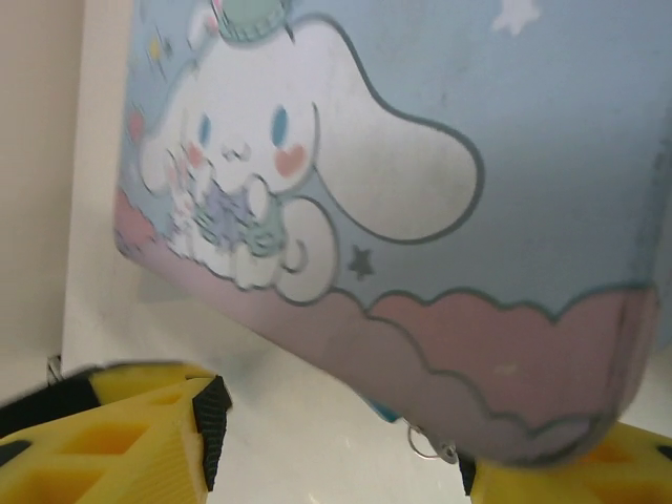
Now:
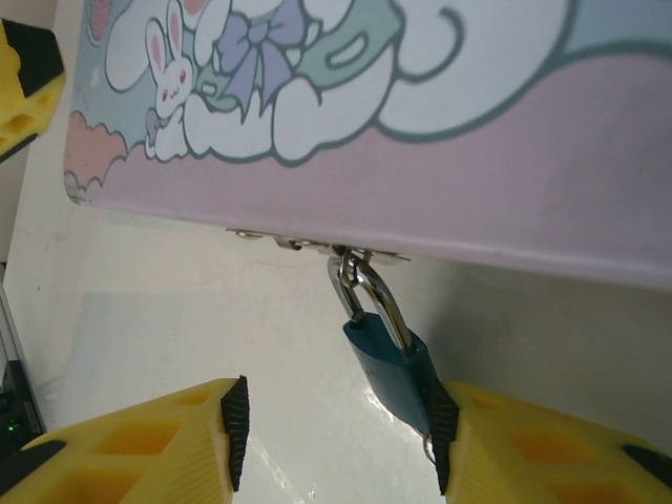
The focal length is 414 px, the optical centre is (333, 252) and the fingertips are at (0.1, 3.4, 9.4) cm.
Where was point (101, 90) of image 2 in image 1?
[137, 182]
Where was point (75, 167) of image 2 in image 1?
[121, 230]
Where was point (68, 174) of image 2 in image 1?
[117, 233]
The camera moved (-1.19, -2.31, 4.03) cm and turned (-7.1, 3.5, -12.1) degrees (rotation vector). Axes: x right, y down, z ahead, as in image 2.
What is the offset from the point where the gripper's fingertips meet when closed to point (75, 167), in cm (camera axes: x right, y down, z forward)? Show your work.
Same point in image 1: (121, 230)
Lens distortion: small
Corrected for the turn = (121, 230) rotated by (7.1, -3.5, 12.1) degrees = (99, 127)
Parallax in y = 127 − 167 = -40 px
Pixels from centre = 127 − 252 = -125 px
Depth = (focal length × move down − pixels from centre × move ahead) / parallax = (414 × (-2.31) − (-125) × 4.03) / (-40) = (-956.34 − (-503.75)) / (-40) = -452.59 / (-40) = 11.3 cm
Right of the camera ≈ -7.2 cm
Down from the camera ≈ -2.3 cm
Offset = (right, down, depth) − fingertips = (-7.2, -2.3, 11.3) − (0.1, 3.4, 9.4) = (-7.3, -5.7, 1.9) cm
Between the fingers? no
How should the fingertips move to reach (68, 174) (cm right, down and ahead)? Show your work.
Same point in image 1: (117, 233)
Lens distortion: small
Corrected for the turn = (117, 233) rotated by (7.1, -3.5, 12.1) degrees = (94, 129)
Parallax in y = 129 − 174 = -45 px
Pixels from centre = 129 − 252 = -123 px
Depth = (focal length × move down − pixels from centre × move ahead) / parallax = (414 × (-2.31) − (-123) × 4.03) / (-45) = (-956.34 − (-495.69)) / (-45) = -460.65 / (-45) = 10.2 cm
Right of the camera = (x − centre x) × depth / focal length = (68 − 333) × 10.2 / 414 = -6.5 cm
Down from the camera = (y − centre y) × depth / focal length = (174 − 252) × 10.2 / 414 = -1.9 cm
Offset = (right, down, depth) − fingertips = (-6.5, -1.9, 10.2) − (0.1, 3.4, 9.4) = (-6.6, -5.3, 0.8) cm
Between the fingers? no
